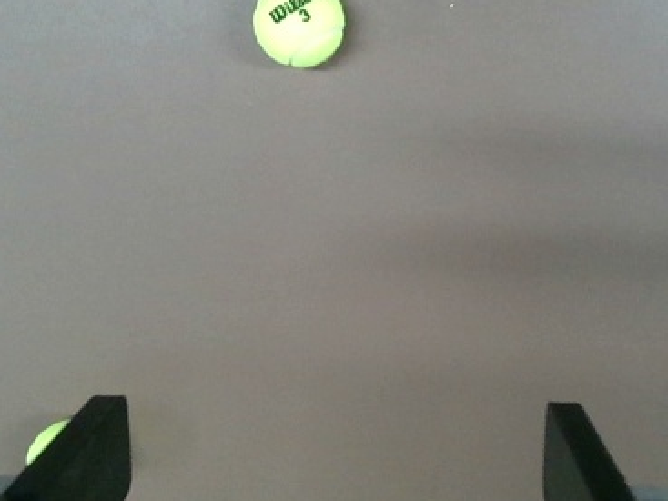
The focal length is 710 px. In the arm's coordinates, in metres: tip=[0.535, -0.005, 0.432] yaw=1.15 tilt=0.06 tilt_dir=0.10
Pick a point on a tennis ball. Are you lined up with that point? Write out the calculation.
Tennis ball: pixel (297, 20)
Going straight down, the gripper lands at: (354, 177)
Offset right in the image ≈ -0.038 m
Offset up in the image ≈ 0.126 m
Image right, in the arm's axes = (cos(yaw), sin(yaw)) = (cos(1.15), sin(1.15)) = (0.408, 0.913)
Image up, in the arm's axes = (-sin(yaw), cos(yaw)) = (-0.913, 0.408)
Move = offset right × image right + offset up × image up = -0.038 × (0.408, 0.913) + 0.126 × (-0.913, 0.408) = (-0.131, 0.017) m
Goal = tip + move = (0.535, -0.005) + (-0.131, 0.017) = (0.404, 0.012) m
Length of the move = √((-0.131)² + 0.017²) = 0.132 m
Lined up (within 0.02 m)? 0.132 ≥ 0.02, so no
